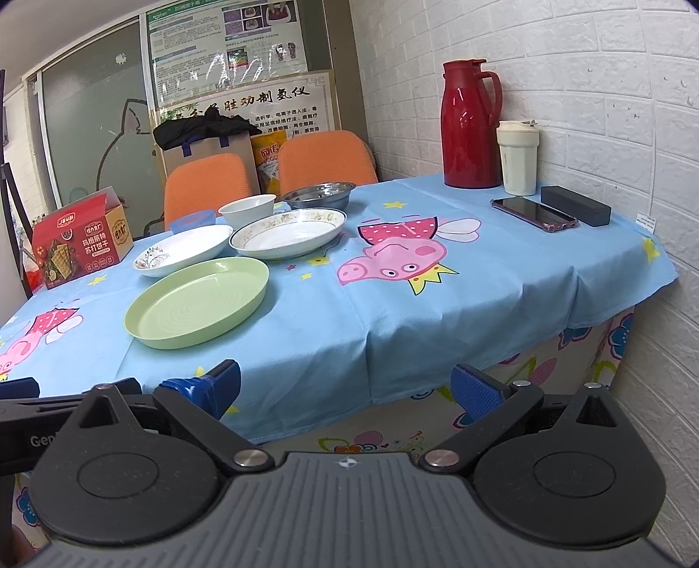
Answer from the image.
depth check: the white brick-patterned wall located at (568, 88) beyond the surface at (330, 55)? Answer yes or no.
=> No.
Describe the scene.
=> A table with a blue cartoon-pig cloth stands against a white brick-patterned wall. On it are plates and bowls, a red and orange box, a red jug, a white cup, a phone and a dark block. Two orange chairs stand behind the table, with posters and a frosted glass panel further back.
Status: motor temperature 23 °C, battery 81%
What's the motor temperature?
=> 23 °C
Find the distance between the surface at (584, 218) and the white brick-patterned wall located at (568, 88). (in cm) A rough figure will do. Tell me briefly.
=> About 26cm, straight-line.
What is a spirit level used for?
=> It is used to check whether a surface is level or upright.
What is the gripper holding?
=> The gripper isn't holding anything.
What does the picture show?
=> An open black gripper faces a table set with dishes, a red jug and other items on a blue cartoon tablecloth.
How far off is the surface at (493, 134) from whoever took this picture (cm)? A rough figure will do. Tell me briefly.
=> About 63cm from the camera.
